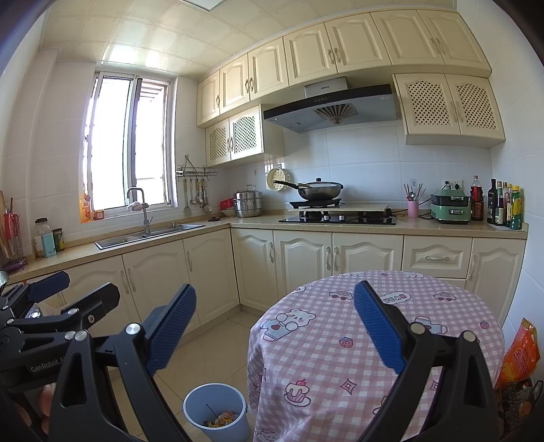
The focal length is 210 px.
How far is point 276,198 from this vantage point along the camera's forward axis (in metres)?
1.980

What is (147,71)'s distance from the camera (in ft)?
4.338

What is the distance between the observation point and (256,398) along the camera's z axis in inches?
17.79

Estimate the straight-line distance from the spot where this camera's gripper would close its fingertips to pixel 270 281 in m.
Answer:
1.383

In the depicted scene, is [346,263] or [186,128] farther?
[186,128]

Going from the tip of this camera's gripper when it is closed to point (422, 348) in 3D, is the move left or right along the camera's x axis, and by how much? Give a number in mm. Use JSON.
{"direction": "right", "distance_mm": 58}

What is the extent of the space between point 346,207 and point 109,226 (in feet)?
5.745

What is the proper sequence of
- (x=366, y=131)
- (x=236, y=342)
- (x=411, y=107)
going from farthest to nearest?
(x=366, y=131) → (x=236, y=342) → (x=411, y=107)

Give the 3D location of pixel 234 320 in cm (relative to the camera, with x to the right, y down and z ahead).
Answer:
(-32.4, 75.3, 156.0)

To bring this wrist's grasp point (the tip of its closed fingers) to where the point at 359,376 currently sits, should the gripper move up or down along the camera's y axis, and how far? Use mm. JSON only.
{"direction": "down", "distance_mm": 192}

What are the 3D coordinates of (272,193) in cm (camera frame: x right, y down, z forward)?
(-1.6, -33.0, 200.1)

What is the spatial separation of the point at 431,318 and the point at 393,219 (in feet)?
3.114

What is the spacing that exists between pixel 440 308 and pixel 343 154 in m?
1.442

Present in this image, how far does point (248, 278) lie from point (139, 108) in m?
1.900

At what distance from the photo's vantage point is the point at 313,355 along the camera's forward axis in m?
0.314

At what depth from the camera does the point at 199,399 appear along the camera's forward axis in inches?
23.75

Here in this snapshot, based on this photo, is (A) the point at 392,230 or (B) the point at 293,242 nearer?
(A) the point at 392,230

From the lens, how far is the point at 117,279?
34.73 inches

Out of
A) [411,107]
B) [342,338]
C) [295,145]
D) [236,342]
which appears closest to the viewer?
[342,338]

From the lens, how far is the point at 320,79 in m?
1.143

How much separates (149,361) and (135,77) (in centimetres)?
231.4

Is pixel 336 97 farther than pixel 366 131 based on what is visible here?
No

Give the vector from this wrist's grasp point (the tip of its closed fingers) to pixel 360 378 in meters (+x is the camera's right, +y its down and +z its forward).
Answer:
(0.130, 0.193, 0.107)

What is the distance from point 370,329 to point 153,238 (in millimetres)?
1286

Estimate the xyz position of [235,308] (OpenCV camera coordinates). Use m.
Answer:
(-0.329, 0.685, 1.659)

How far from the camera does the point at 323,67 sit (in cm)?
107.7

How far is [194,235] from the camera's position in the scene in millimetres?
1321
